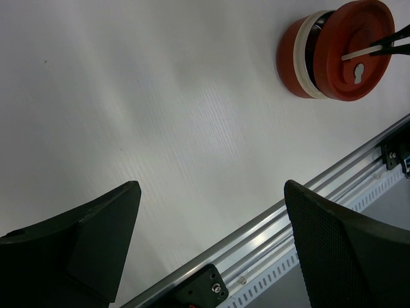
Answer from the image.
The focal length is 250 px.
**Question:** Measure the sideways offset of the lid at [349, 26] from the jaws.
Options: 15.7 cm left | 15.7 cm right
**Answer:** 15.7 cm right

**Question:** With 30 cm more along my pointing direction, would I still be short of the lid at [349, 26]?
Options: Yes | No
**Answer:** No

